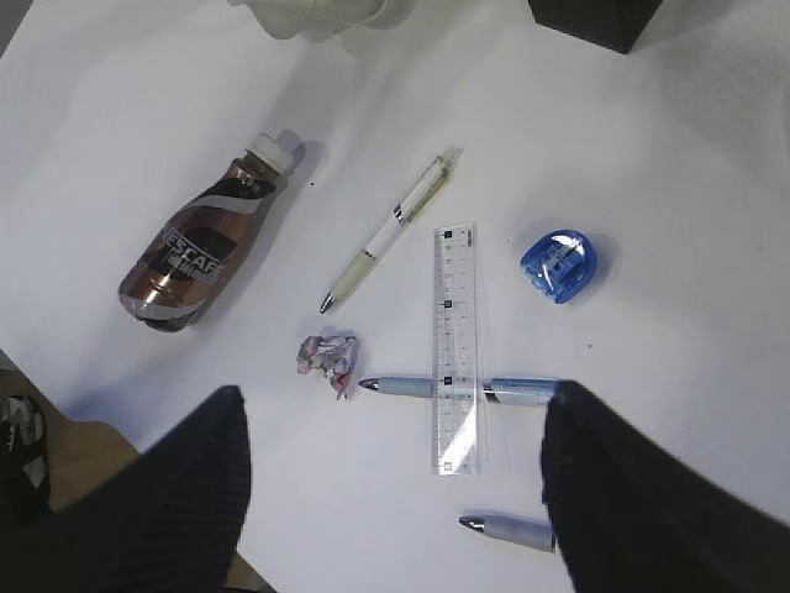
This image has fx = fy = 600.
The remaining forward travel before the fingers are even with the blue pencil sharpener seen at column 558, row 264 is 8.9 in.
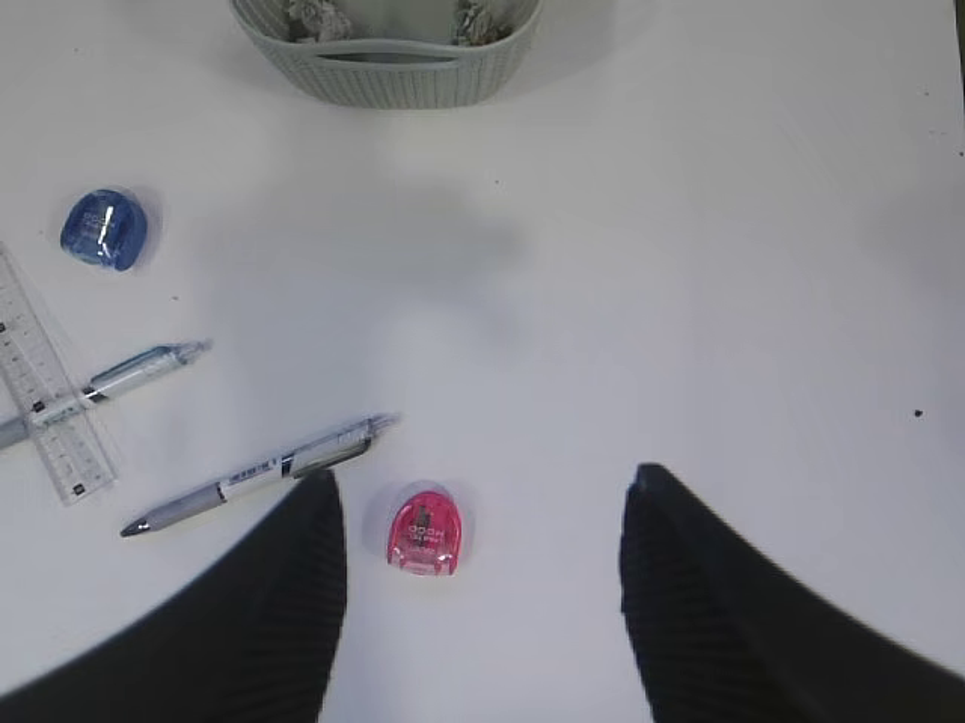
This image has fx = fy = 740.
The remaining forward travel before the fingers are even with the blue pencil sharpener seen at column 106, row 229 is 11.3 in.
